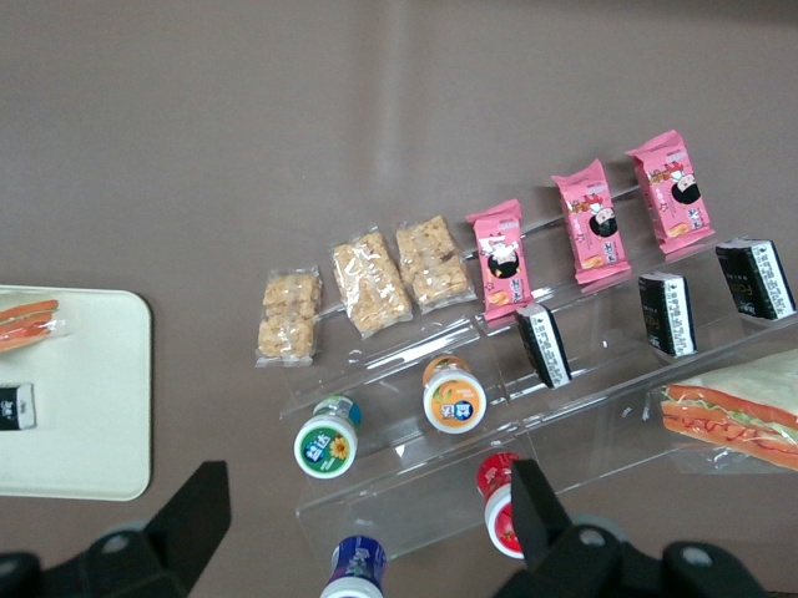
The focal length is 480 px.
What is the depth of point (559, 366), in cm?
45.1
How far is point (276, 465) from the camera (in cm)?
60.3
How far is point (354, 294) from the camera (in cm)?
55.5
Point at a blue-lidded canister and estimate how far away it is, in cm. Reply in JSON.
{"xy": [357, 567], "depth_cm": 40.8}
